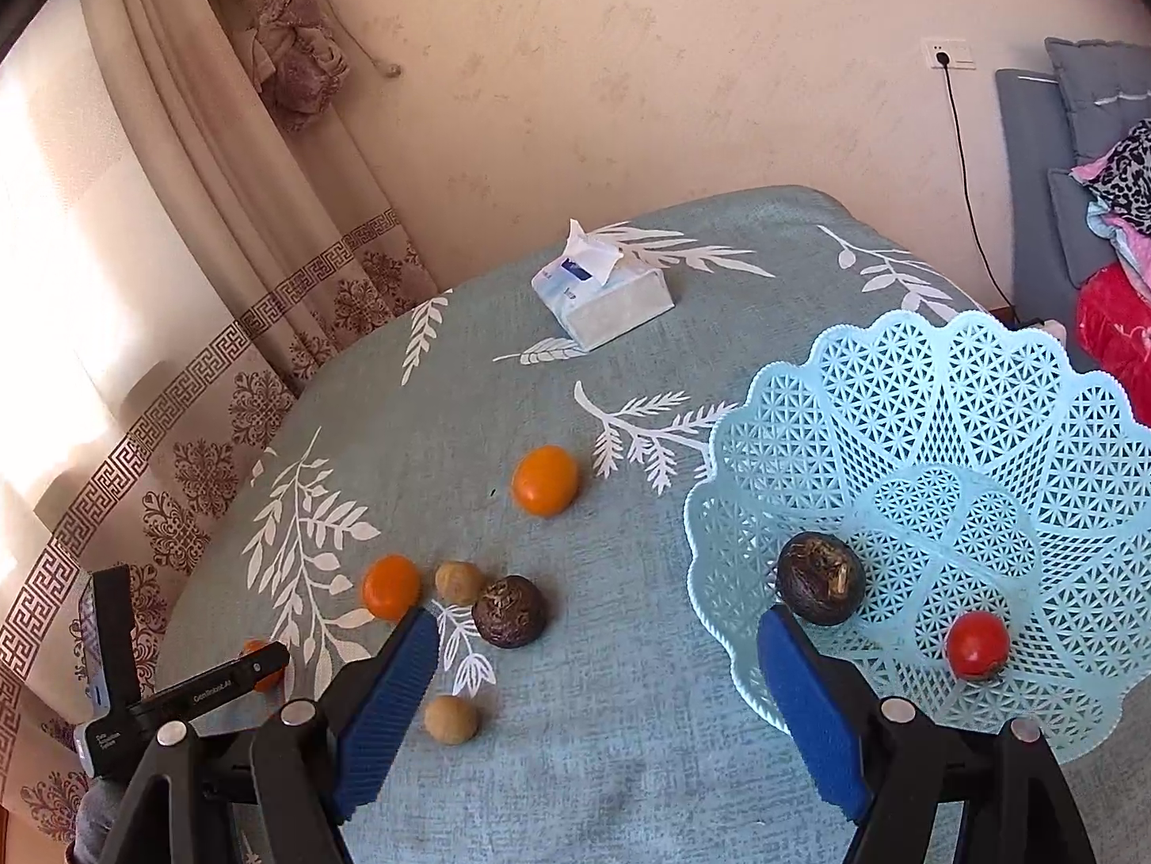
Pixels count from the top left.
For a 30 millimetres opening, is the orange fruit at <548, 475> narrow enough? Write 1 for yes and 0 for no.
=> 0
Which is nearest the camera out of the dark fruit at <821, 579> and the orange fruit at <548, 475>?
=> It looks like the dark fruit is nearer.
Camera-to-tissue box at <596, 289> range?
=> Estimated at 376 millimetres.
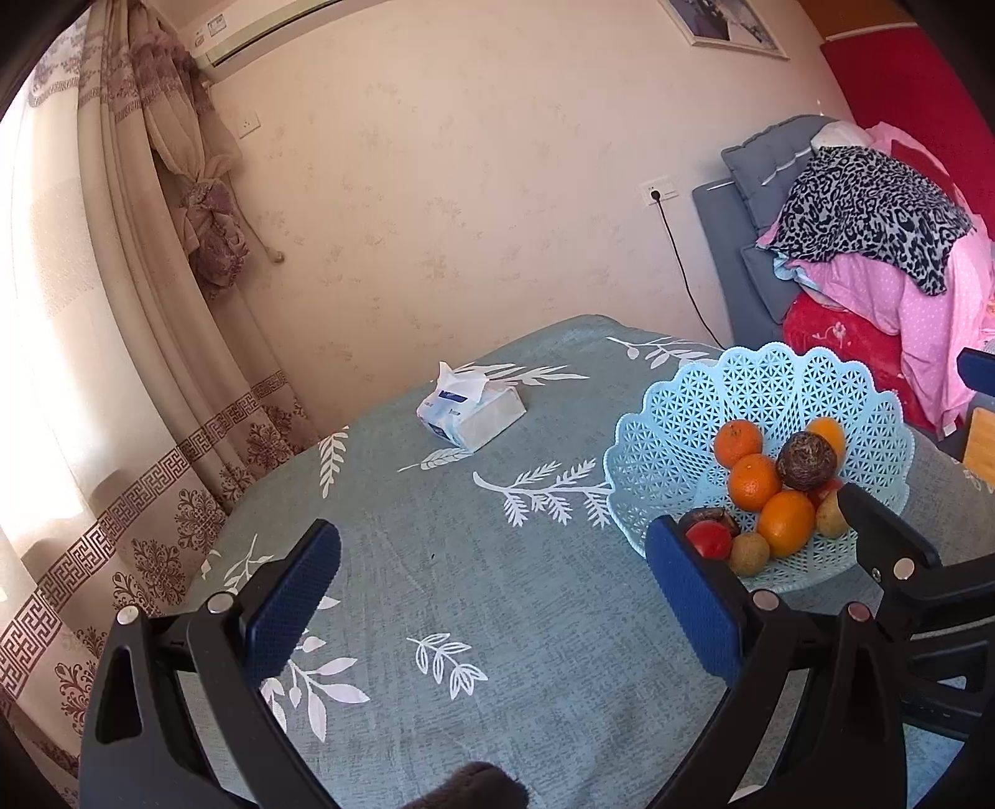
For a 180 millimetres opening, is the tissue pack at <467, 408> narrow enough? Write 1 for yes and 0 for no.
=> 1
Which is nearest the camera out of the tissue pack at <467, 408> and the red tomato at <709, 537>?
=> It looks like the red tomato is nearer.
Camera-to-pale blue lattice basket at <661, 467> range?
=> Estimated at 267 millimetres.
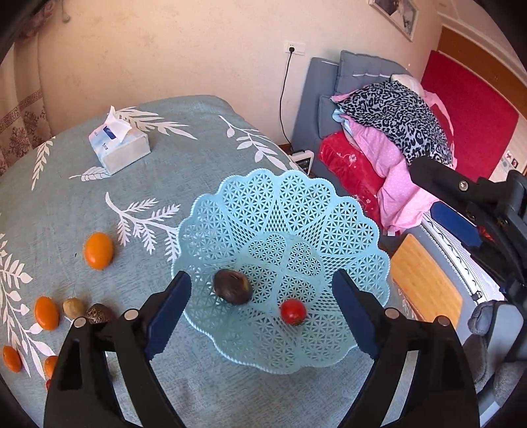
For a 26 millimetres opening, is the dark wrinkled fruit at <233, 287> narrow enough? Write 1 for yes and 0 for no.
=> 0
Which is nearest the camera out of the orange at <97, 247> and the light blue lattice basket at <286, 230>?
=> It looks like the orange is nearer.
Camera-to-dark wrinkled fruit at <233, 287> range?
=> Estimated at 177 millimetres.
